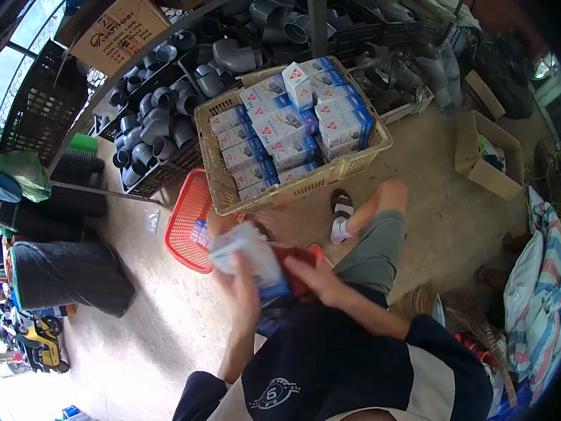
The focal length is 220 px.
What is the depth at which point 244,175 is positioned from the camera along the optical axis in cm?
67.8

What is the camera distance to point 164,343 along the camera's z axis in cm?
112.8

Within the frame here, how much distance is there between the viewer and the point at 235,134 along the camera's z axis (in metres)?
0.651

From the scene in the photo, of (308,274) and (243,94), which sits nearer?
(308,274)

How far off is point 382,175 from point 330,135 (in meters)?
0.688

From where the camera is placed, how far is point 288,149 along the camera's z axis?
0.602 m

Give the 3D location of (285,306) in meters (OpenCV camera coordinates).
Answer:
(0.015, 0.229, 0.479)

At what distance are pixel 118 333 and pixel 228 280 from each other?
1784 mm

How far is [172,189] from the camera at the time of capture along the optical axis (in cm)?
122.9

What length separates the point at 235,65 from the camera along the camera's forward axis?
2.541 ft

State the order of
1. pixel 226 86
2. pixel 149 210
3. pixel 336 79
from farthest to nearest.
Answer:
1. pixel 149 210
2. pixel 226 86
3. pixel 336 79

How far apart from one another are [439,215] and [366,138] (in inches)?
29.17

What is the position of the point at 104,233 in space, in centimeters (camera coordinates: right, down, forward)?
(-132.1, 16.9, 121.9)

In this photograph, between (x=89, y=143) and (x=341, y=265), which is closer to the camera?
(x=341, y=265)

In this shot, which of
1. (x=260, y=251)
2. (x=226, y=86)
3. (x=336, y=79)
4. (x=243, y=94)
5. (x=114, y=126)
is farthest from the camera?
(x=114, y=126)

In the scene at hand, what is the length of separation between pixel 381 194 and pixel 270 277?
0.467 metres

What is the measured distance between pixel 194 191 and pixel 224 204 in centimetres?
50.2

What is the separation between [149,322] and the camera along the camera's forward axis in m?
1.151

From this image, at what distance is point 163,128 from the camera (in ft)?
2.620

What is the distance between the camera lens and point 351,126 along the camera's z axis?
0.487 meters

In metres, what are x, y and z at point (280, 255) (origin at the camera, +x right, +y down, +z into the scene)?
(0.000, 0.068, 0.318)

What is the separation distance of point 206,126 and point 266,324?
59.3cm

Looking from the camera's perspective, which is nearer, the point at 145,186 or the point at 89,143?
the point at 145,186
